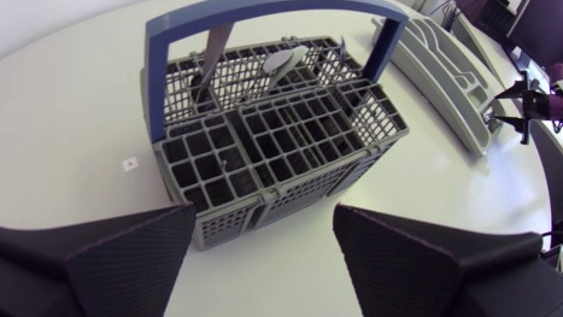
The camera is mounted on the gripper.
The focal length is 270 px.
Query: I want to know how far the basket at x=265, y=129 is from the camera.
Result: 0.21 metres or so.
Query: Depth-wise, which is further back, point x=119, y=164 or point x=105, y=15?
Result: Point x=105, y=15, it's more distant.
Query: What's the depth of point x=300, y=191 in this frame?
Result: Looks like 0.23 metres.
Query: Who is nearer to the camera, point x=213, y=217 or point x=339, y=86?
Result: point x=213, y=217
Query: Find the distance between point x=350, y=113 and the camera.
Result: 0.24 metres or so.
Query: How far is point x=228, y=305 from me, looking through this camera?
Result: Point x=228, y=305 sits about 0.24 metres away.
